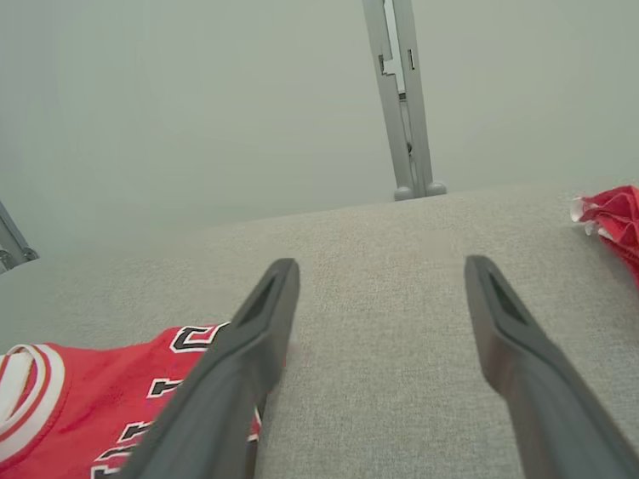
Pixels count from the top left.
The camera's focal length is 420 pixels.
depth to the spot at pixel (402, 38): 742mm
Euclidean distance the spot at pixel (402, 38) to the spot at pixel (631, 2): 386mm
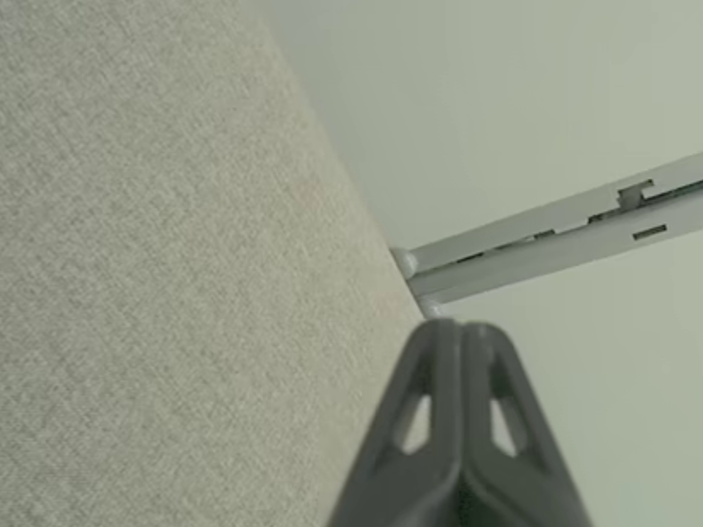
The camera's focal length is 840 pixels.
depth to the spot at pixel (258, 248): 330mm
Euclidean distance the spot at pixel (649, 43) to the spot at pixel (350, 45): 275mm
